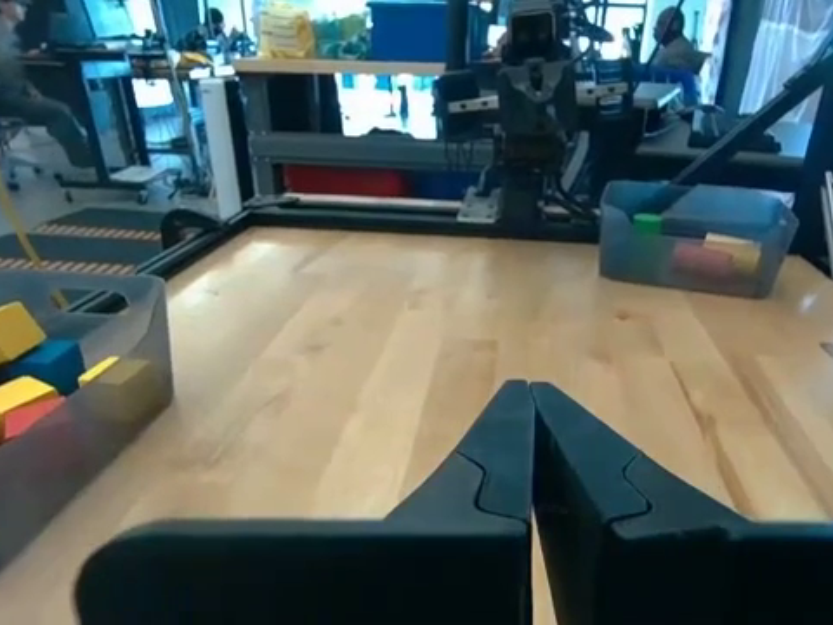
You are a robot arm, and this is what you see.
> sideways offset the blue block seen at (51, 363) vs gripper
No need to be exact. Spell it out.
left thirty centimetres
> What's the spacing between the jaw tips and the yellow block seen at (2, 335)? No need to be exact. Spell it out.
forty-one centimetres
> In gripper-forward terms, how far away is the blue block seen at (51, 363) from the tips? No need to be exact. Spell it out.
twenty-five centimetres
